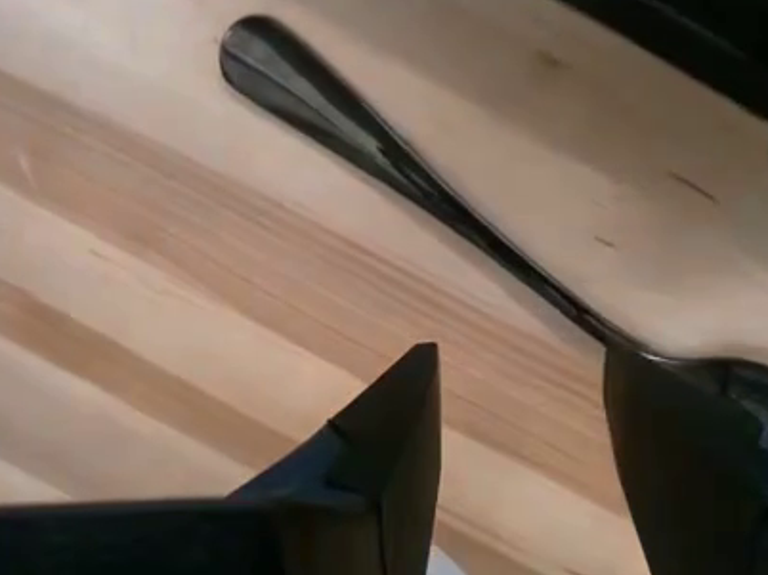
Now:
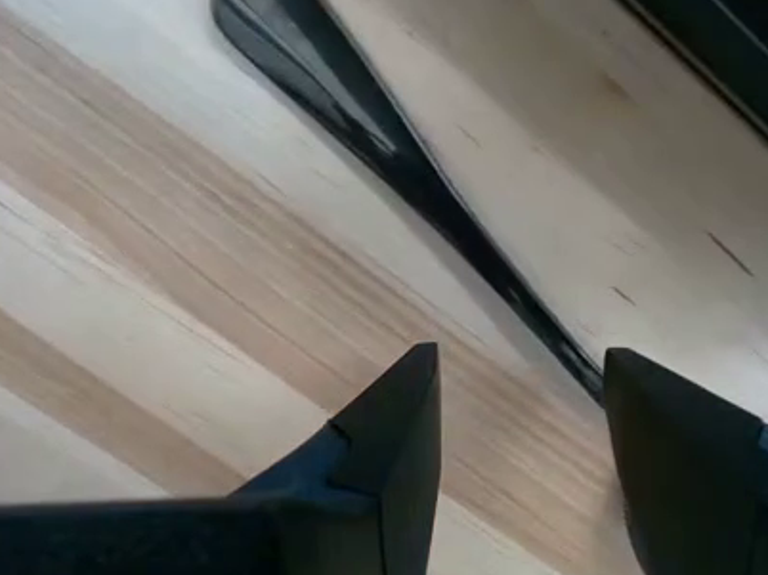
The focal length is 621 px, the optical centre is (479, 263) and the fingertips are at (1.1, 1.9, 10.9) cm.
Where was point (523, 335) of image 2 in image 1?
[525, 293]
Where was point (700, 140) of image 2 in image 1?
[640, 90]
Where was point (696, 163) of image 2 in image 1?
[642, 111]
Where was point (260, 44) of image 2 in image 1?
[264, 88]
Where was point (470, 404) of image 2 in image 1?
[491, 361]
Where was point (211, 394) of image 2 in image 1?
[282, 387]
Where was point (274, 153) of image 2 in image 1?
[291, 176]
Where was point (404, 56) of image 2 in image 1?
[376, 73]
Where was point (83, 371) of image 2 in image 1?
[181, 381]
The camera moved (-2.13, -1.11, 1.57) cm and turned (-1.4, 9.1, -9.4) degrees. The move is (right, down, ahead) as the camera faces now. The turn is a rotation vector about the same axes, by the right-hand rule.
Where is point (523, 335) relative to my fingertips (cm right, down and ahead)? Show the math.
Same point in image 1: (525, 293)
Lens distortion: small
Without the rotation = (525, 293) rotated by (1.4, -9.1, 9.4) degrees = (422, 277)
Shift in x = 422 - 523 = -101 px
Pixels from centre = 422 - 479 = -57 px
Depth = (focal length * move right - pixels from centre * move ahead) / shift = (621 * (-2.13) - (-57) * 1.57) / (-101) = (-1322.73 - (-89.49)) / (-101) = -1233.24 / (-101) = 12.2 cm
Right of the camera = (x - centre x) * depth / focal length = (523 - 479) * 12.2 / 621 = 0.9 cm
Down from the camera = (y - centre y) * depth / focal length = (335 - 263) * 12.2 / 621 = 1.4 cm
From the fingertips = (right, down, depth) - fingertips = (0.9, 1.4, 12.2) - (1.1, 1.9, 10.9) = (-0.2, -0.5, 1.3) cm
Between the fingers? maybe
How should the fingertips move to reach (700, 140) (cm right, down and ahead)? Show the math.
Same point in image 1: (640, 90)
Lens distortion: small
Without the rotation = (640, 90) rotated by (1.4, -9.1, 9.4) degrees = (566, 99)
Shift in x = 566 - 700 = -134 px
Pixels from centre = 566 - 479 = 87 px
Depth = (focal length * move right - pixels from centre * move ahead) / shift = (621 * (-2.13) - 87 * 1.57) / (-134) = (-1322.73 - 136.59) / (-134) = -1459.32 / (-134) = 10.9 cm
Right of the camera = (x - centre x) * depth / focal length = (700 - 479) * 10.9 / 621 = 3.9 cm
Down from the camera = (y - centre y) * depth / focal length = (140 - 263) * 10.9 / 621 = -2.2 cm
From the fingertips = (right, down, depth) - fingertips = (3.9, -2.2, 10.9) - (1.1, 1.9, 10.9) = (2.8, -4.1, 0.0) cm
Between the fingers? no
